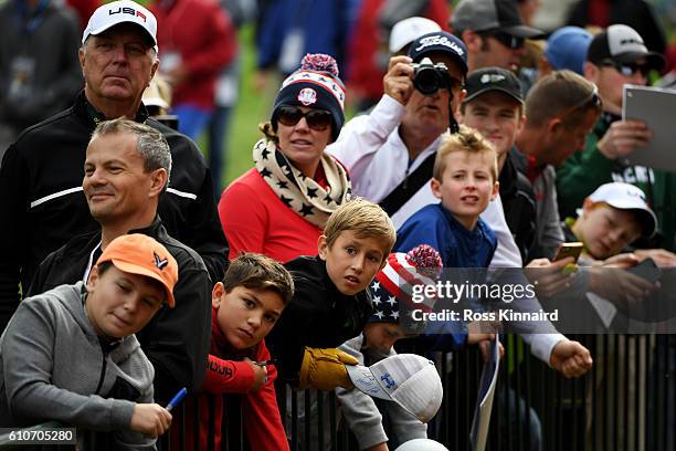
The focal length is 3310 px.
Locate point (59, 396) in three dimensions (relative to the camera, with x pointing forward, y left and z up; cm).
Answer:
(996, 84, -51)

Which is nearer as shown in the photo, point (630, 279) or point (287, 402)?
point (287, 402)

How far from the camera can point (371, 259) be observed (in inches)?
491

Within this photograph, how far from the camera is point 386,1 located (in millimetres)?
32469

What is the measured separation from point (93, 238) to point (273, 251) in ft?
6.60

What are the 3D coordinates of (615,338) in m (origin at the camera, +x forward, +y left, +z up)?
(16.31, -1.37, -0.56)

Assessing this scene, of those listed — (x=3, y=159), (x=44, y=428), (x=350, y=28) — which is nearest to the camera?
(x=44, y=428)

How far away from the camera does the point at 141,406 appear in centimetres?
1010

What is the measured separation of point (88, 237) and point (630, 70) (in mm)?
8442

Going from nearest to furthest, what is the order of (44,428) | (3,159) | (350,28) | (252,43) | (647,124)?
(44,428) < (3,159) < (647,124) < (350,28) < (252,43)

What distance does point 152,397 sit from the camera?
1067 cm

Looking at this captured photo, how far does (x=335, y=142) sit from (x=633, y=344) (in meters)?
2.65

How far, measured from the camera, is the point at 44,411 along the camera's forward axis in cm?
996

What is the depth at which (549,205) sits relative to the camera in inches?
685

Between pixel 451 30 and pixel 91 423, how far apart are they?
939cm

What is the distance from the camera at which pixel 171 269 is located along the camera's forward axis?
408 inches

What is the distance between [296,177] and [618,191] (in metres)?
3.65

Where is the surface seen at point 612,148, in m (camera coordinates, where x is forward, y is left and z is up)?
(18.25, -1.51, 0.42)

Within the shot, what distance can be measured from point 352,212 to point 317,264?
0.24m

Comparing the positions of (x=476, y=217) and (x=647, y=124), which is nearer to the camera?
(x=476, y=217)

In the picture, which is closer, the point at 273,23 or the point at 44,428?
the point at 44,428

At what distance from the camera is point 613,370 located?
16484 millimetres

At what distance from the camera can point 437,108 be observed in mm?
15219
